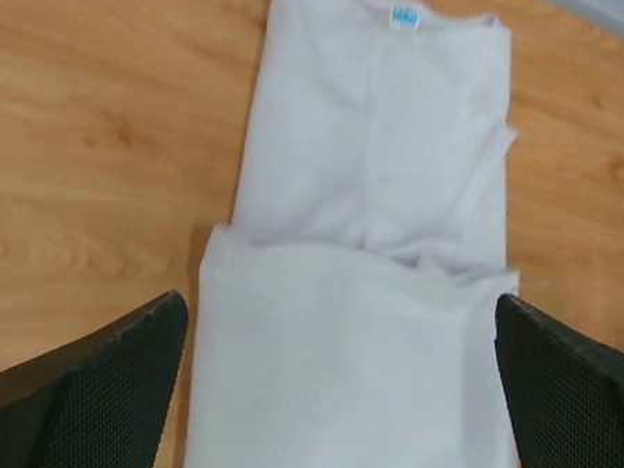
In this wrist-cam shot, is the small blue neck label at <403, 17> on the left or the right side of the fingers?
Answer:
Right, I think.
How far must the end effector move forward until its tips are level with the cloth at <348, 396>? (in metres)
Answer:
Still 0.072 metres.
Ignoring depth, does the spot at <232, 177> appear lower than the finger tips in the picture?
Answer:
No.
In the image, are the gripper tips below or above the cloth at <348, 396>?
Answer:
In the image, the gripper tips are above the cloth at <348, 396>.
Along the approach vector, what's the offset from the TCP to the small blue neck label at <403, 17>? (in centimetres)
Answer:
34.4 centimetres ahead.
